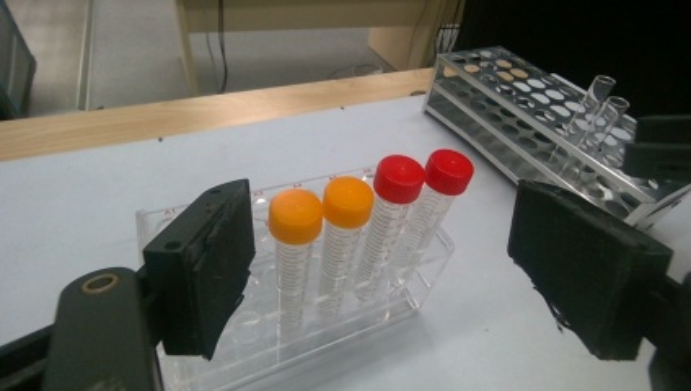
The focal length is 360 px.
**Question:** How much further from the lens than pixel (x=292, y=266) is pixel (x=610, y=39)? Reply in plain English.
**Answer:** Something like 82.7 centimeters.

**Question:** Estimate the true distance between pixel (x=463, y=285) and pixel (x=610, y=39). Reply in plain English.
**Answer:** Approximately 108.9 centimeters.

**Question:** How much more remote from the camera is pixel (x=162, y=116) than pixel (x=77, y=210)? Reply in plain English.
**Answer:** My estimate is 13.2 centimeters.

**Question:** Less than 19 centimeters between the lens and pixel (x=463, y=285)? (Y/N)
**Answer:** N

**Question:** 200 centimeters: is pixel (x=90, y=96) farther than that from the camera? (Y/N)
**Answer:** N

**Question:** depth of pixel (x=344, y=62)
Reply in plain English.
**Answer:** It's about 211.4 centimeters away.

